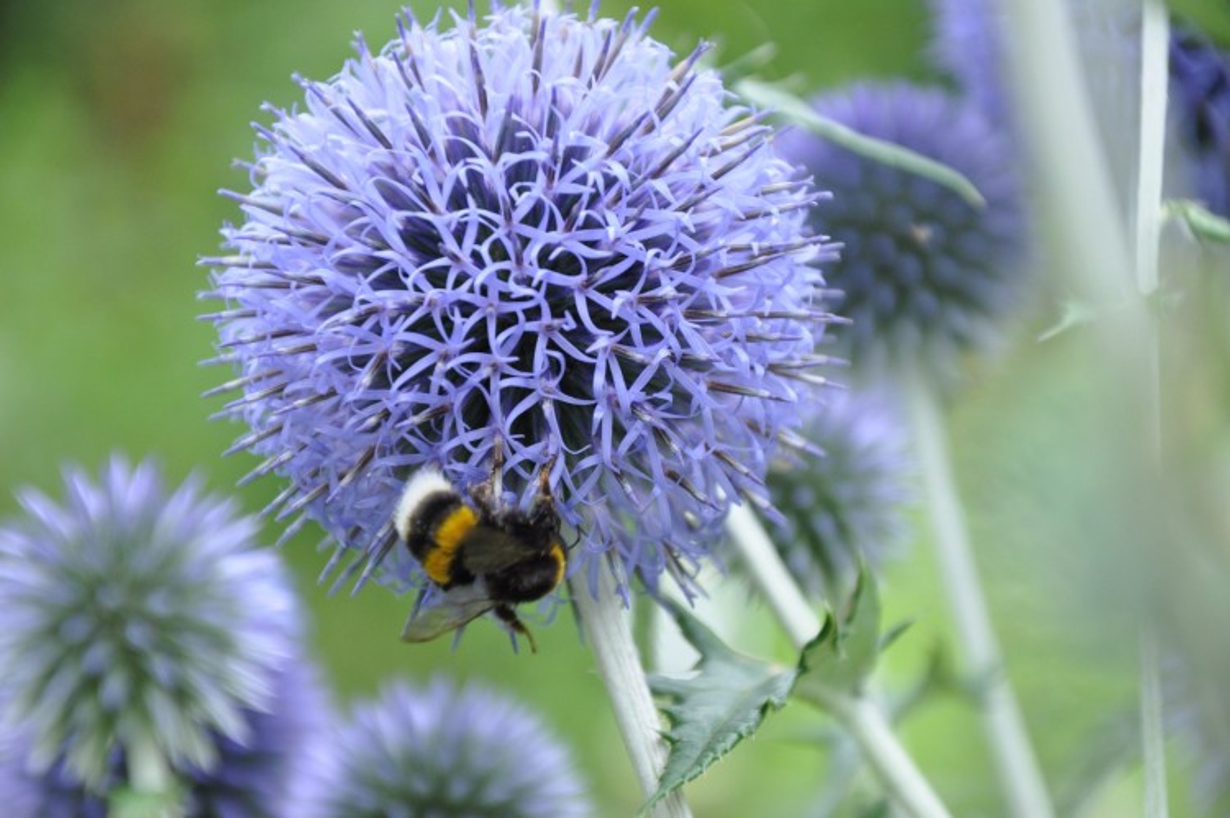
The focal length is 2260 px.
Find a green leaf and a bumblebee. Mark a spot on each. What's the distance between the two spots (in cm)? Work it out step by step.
Green leaf: at (856, 138), depth ≈ 21.3 cm
Bumblebee: at (478, 551), depth ≈ 21.3 cm
Offset in the image plane ≈ 5.3 cm
Depth offset = 21.3 − 21.3 = 0.0 cm
Straight-line distance = √(offset in the image plane² + depth offset²) = √(5.3² + 0.0²) = 5.3 cm
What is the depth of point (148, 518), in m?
0.288
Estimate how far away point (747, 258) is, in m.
0.217
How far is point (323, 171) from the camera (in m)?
0.216
